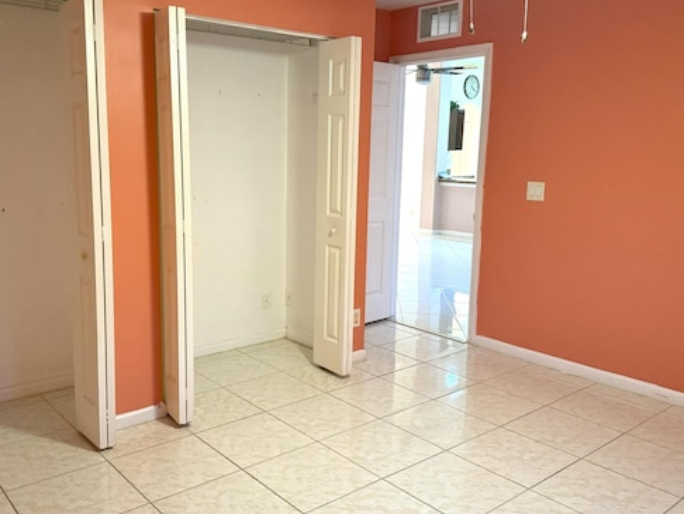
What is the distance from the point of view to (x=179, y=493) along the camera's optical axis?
2511 mm

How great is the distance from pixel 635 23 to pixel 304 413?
296cm

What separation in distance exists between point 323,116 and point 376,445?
1960 mm

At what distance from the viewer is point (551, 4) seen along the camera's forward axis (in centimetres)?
390

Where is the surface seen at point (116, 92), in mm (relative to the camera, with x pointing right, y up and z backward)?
(-1089, 794, -2798)

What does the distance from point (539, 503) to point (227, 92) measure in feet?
9.87

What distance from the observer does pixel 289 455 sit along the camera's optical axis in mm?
2868

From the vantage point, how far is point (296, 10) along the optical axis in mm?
3422

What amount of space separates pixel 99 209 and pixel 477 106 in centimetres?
836

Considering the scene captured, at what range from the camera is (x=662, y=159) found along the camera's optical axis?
3567 mm

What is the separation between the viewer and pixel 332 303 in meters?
3.82

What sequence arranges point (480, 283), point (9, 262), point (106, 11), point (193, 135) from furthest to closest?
point (480, 283), point (193, 135), point (9, 262), point (106, 11)

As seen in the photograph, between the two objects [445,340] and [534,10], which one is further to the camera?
[445,340]

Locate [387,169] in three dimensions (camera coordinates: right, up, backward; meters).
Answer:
(0.37, 0.71, -4.89)

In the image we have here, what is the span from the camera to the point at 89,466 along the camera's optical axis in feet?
8.78

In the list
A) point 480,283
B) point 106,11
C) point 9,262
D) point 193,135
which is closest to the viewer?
point 106,11

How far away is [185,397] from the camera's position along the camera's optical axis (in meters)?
3.05

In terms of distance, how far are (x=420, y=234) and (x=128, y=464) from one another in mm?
7678

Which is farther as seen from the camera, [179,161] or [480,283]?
[480,283]

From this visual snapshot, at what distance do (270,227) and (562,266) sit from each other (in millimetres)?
2032

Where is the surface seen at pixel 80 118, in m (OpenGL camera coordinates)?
(-1.17, 0.62, -2.60)

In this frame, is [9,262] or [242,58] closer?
[9,262]

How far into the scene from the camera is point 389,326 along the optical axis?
5.04 meters
